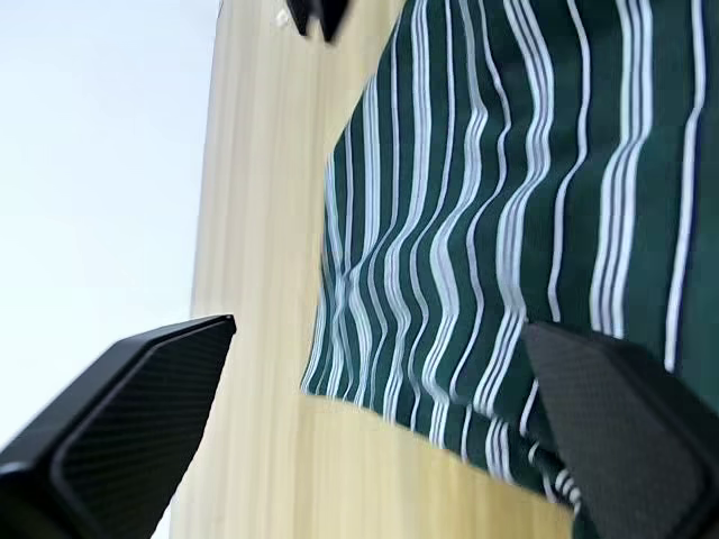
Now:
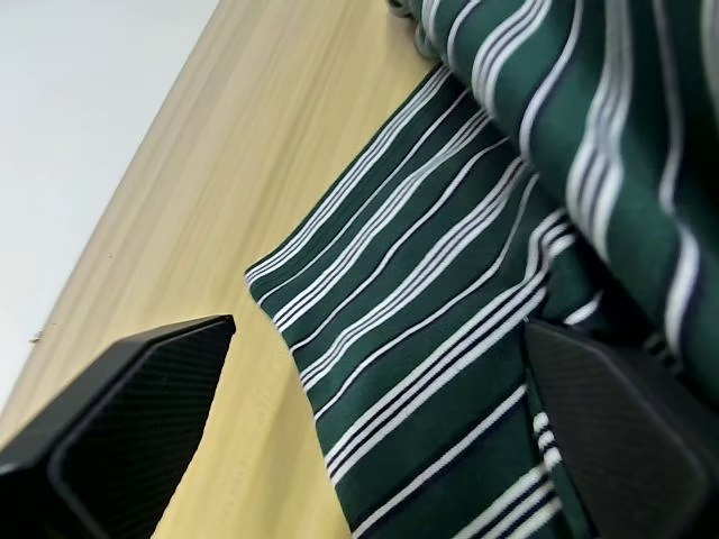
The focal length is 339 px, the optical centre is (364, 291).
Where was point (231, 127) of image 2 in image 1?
[270, 156]
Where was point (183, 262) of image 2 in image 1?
[274, 255]
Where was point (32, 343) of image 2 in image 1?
hidden
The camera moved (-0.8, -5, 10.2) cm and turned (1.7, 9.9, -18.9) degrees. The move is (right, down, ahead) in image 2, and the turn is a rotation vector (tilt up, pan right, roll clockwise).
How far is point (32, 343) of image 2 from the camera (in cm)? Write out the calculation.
In image 1: hidden, so can't triangulate
Estimated depth ≈ 48.3 cm
